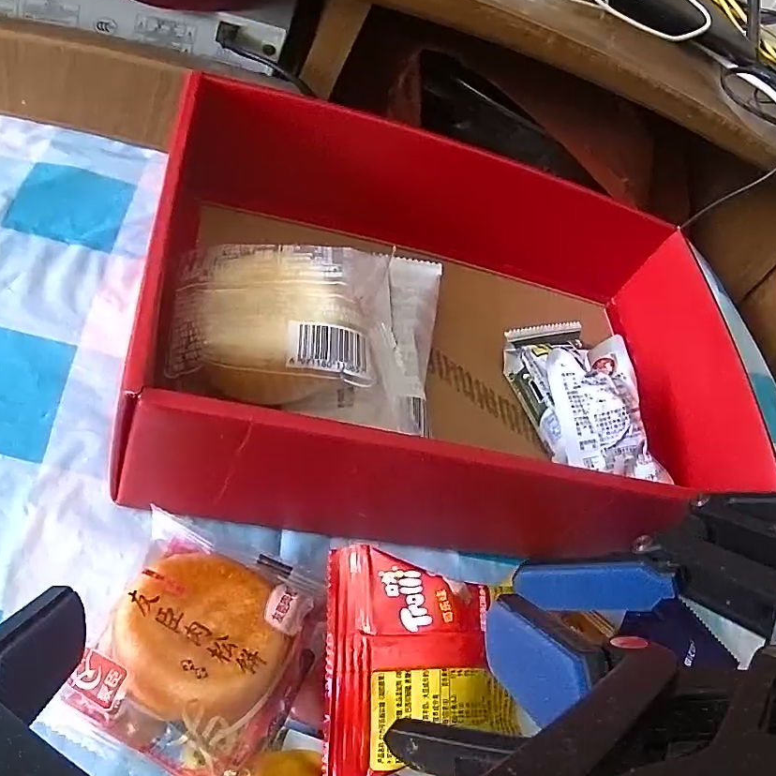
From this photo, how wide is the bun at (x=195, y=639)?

5.1cm

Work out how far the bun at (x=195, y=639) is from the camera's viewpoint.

19.5cm

